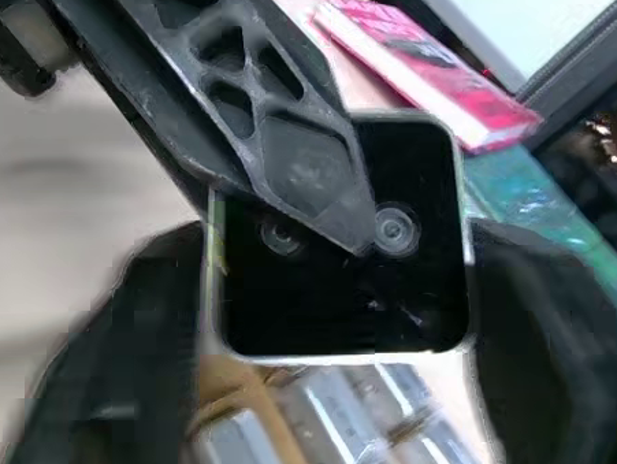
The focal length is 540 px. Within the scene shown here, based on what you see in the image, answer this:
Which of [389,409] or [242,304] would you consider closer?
[242,304]

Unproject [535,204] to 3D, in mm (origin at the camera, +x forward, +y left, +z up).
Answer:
(500, -205, 25)

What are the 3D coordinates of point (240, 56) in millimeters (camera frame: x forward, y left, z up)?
(85, 11, 28)

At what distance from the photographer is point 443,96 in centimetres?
47.0

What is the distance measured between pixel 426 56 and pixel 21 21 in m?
0.481

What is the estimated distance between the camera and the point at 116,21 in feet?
0.267

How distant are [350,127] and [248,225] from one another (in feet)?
0.077

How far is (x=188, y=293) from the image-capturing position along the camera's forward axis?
3.14 inches

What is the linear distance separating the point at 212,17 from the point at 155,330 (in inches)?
1.88

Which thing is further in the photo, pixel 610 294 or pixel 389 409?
pixel 389 409

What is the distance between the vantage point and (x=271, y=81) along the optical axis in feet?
0.279

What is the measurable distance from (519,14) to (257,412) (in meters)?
0.719

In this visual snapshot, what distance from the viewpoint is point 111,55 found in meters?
0.081

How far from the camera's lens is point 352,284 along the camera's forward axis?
0.092 metres

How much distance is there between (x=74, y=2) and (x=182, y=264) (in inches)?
1.77

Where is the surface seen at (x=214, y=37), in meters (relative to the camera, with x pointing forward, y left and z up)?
(0.082, 0.015, 0.030)

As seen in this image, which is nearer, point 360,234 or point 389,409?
point 360,234

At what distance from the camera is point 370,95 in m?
0.504

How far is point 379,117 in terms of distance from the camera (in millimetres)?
92

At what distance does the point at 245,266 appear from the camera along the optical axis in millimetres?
91
